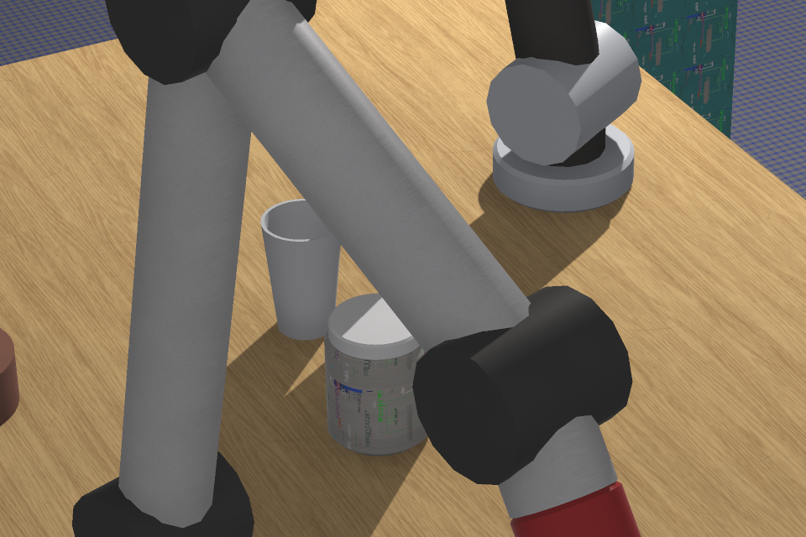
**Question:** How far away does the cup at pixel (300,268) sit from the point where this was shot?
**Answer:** 2.31m

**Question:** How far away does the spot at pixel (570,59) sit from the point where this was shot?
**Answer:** 2.48m

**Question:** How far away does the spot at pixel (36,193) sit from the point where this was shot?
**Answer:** 2.57m

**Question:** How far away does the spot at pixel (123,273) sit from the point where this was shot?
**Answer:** 2.45m

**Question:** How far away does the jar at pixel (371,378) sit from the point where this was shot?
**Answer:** 2.17m

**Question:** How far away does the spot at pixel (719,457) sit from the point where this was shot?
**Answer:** 2.20m

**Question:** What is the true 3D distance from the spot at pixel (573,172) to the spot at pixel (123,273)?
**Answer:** 0.42m

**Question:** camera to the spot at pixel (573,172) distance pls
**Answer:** 2.52m

